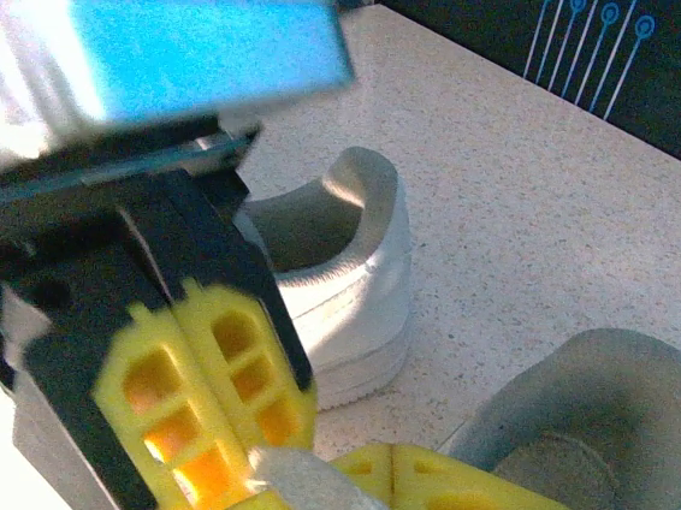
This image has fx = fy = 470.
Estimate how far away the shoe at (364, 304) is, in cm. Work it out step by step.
Real span ≈ 10.6 cm
Endpoints: (309, 183), (396, 373)
Apparent span = √((396 − 309)² + (373 − 183)²) = 209 px
Depth = focal length × real span ÷ apparent span = 470 × 10.6 ÷ 209 = 23.8 cm
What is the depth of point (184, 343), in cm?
9.4
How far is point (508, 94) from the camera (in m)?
0.49
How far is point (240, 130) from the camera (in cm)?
12.7
